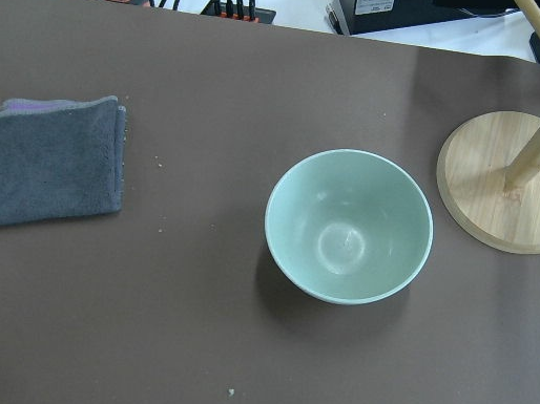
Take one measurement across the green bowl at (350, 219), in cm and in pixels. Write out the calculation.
Actual size ≈ 13.3 cm
Edge pixels: (265, 226), (432, 226)
Apparent size = 432 - 265 = 167 px
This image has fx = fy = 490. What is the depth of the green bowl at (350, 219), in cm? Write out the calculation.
Depth = focal length × actual size / apparent size = 490 × 13.3 / 167 = 39.0 cm
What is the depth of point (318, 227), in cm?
43.0
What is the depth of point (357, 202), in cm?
43.1
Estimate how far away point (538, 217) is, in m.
0.446
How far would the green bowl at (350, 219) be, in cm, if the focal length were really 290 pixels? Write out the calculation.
Depth = focal length × actual size / apparent size = 290 × 13.3 / 167 = 23.1 cm
